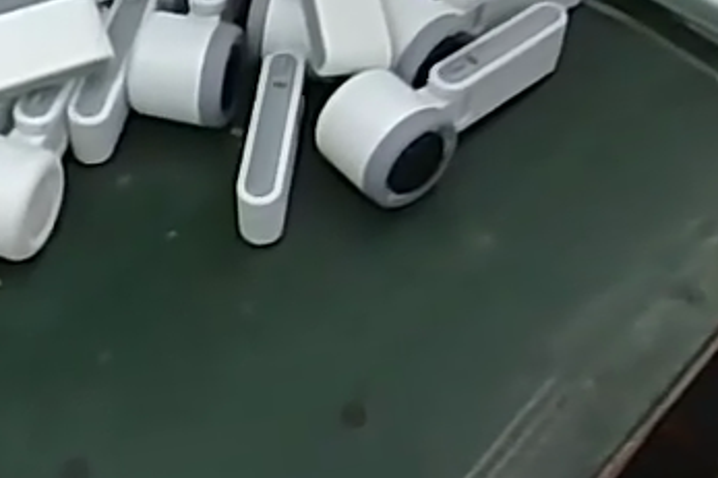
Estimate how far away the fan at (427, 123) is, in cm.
66.8
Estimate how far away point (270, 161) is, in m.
0.615
